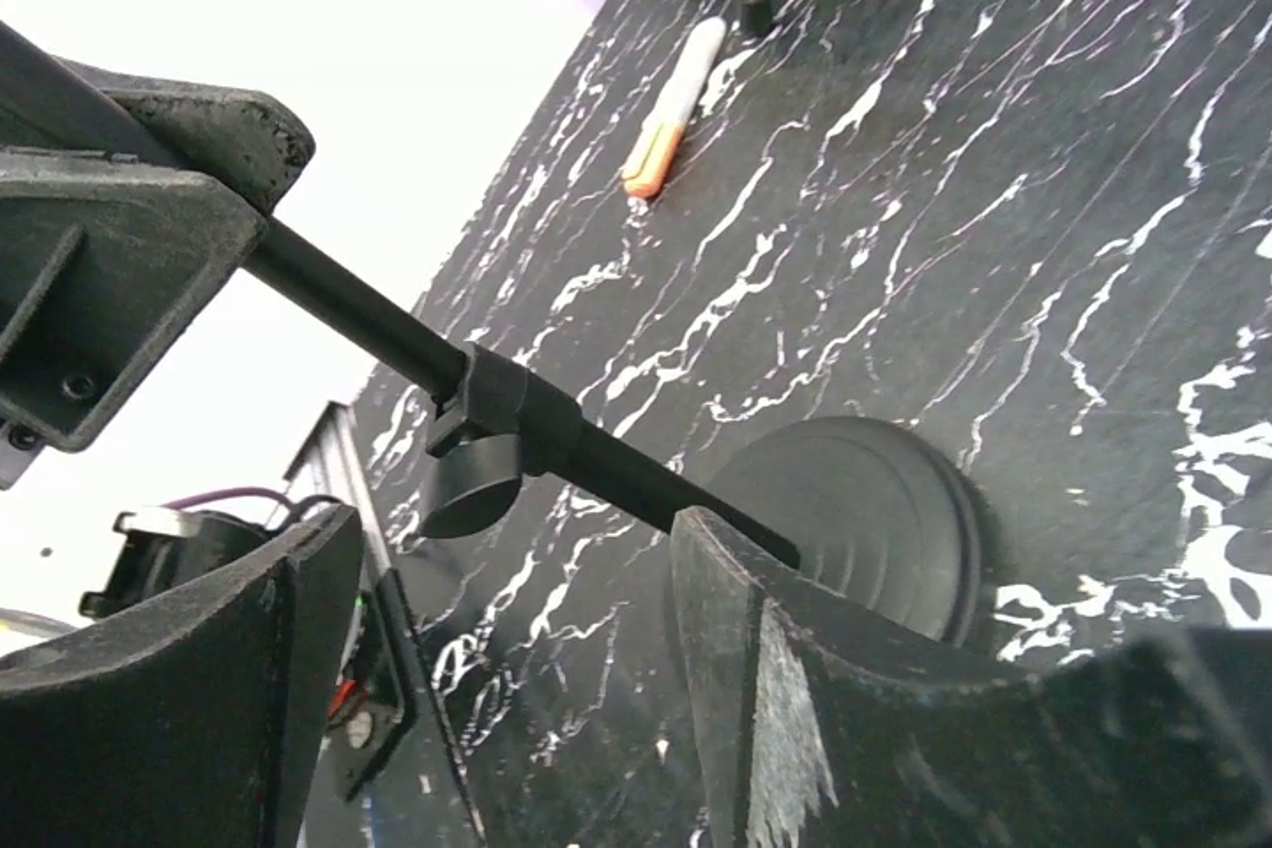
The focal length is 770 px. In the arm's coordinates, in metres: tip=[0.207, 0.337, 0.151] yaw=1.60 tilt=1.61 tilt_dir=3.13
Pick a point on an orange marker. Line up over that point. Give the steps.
Orange marker: pixel (672, 110)
Going straight down, the gripper lands at: (888, 706)
Offset right in the picture ≈ -0.002 m
Offset up in the picture ≈ 0.347 m
Picture right, in the arm's axes = (cos(yaw), sin(yaw)) = (cos(1.60), sin(1.60)) = (-0.029, 1.000)
Picture up, in the arm's axes = (-sin(yaw), cos(yaw)) = (-1.000, -0.029)
Move = offset right · picture right + offset up · picture up = -0.002 · (-0.029, 1.000) + 0.347 · (-1.000, -0.029) = (-0.347, -0.012) m
New position = tip + move = (0.207, 0.337) + (-0.347, -0.012) = (-0.140, 0.325) m
Distance to move = √((-0.347)² + (-0.012)²) = 0.347 m
Lined up already (within 0.02 m)? 0.347 ≥ 0.02, so no
